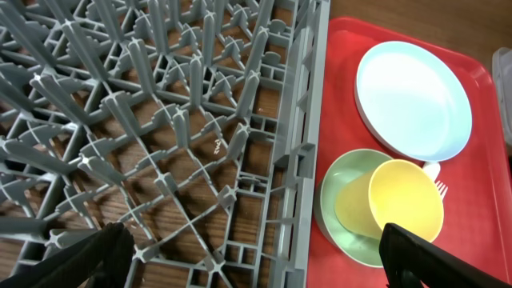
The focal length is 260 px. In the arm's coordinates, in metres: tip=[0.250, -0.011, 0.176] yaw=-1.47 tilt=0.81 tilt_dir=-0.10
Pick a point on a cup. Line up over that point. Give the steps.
Cup: pixel (392, 196)
Where the gripper would land: (217, 234)
Error right in the picture ≈ 0.178 m
Error up in the picture ≈ 0.040 m
Picture right, in the arm's axes = (cos(yaw), sin(yaw)) = (cos(-1.47), sin(-1.47)) = (0.101, -0.995)
Picture up, in the arm's axes = (-sin(yaw), cos(yaw)) = (0.995, 0.101)
Move = error right * picture right + error up * picture up = 0.178 * (0.101, -0.995) + 0.040 * (0.995, 0.101) = (0.058, -0.173) m
New position = tip + move = (0.250, -0.011) + (0.058, -0.173) = (0.308, -0.184) m
Distance to move = sqrt(0.058^2 + (-0.173)^2) = 0.182 m
Lined up to begin with (within 0.02 m)? 0.182 >= 0.02, so no
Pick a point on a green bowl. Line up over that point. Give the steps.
Green bowl: pixel (360, 160)
Where the gripper would land: (217, 234)
Error right in the picture ≈ 0.155 m
Error up in the picture ≈ 0.083 m
Picture right, in the arm's axes = (cos(yaw), sin(yaw)) = (cos(-1.47), sin(-1.47)) = (0.101, -0.995)
Picture up, in the arm's axes = (-sin(yaw), cos(yaw)) = (0.995, 0.101)
Move = error right * picture right + error up * picture up = 0.155 * (0.101, -0.995) + 0.083 * (0.995, 0.101) = (0.098, -0.146) m
New position = tip + move = (0.250, -0.011) + (0.098, -0.146) = (0.348, -0.157) m
Distance to move = sqrt(0.098^2 + (-0.146)^2) = 0.176 m
Lined up to begin with (within 0.02 m)? 0.176 >= 0.02, so no
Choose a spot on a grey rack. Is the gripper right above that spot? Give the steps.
Grey rack: pixel (110, 49)
Where the gripper would land: (217, 234)
Error right in the picture ≈ -0.133 m
Error up in the picture ≈ 0.195 m
Picture right, in the arm's axes = (cos(yaw), sin(yaw)) = (cos(-1.47), sin(-1.47)) = (0.101, -0.995)
Picture up, in the arm's axes = (-sin(yaw), cos(yaw)) = (0.995, 0.101)
Move = error right * picture right + error up * picture up = -0.133 * (0.101, -0.995) + 0.195 * (0.995, 0.101) = (0.181, 0.152) m
New position = tip + move = (0.250, -0.011) + (0.181, 0.152) = (0.431, 0.141) m
Distance to move = sqrt(0.181^2 + 0.152^2) = 0.236 m
Lined up (within 0.02 m)? 0.236 >= 0.02, so no
